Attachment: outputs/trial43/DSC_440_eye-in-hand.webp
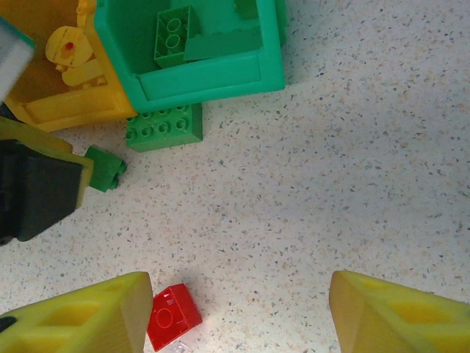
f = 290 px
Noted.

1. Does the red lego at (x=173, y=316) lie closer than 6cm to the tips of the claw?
no
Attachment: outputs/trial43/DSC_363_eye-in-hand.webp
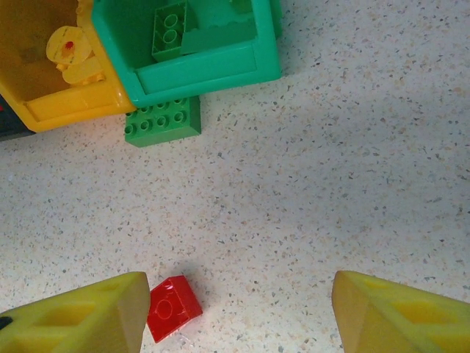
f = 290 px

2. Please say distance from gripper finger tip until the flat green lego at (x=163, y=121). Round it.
around 17cm
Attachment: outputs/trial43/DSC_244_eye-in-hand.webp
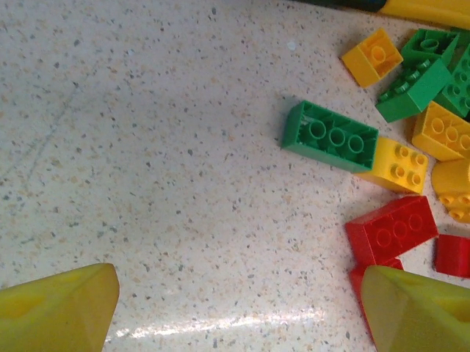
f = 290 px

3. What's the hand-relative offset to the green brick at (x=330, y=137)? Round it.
right by 7cm, up by 0cm, forward by 13cm
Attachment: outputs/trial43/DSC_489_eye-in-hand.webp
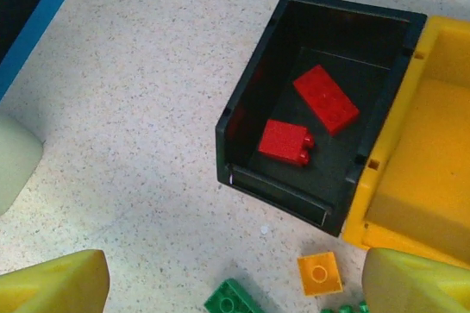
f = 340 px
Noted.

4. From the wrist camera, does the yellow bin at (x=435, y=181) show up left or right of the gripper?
right
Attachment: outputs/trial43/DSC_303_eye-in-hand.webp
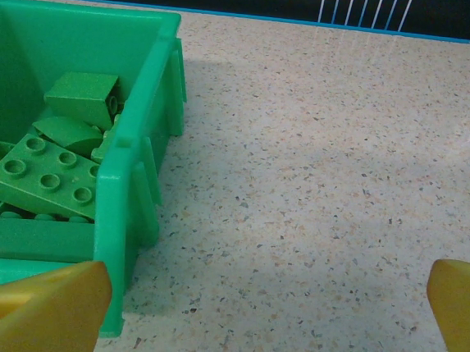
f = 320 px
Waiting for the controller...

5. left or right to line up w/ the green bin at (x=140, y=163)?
left
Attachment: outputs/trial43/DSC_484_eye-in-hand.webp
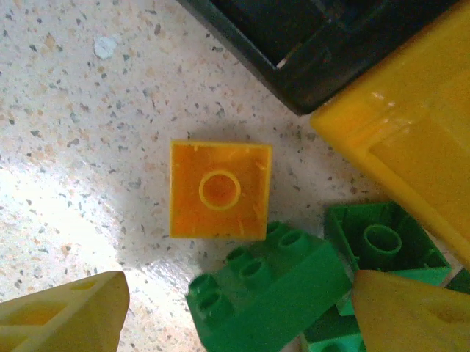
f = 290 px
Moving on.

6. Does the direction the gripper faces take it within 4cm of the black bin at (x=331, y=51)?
no
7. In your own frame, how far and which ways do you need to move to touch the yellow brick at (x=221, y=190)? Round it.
left by 1cm, up by 3cm, forward by 2cm
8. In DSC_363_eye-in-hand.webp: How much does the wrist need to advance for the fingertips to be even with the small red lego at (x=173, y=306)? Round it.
around 7cm
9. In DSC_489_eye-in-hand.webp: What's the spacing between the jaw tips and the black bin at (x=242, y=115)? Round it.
around 22cm
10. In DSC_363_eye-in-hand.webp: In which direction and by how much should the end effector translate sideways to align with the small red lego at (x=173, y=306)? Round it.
left by 4cm
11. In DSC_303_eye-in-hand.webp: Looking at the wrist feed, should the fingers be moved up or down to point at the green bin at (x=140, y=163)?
up
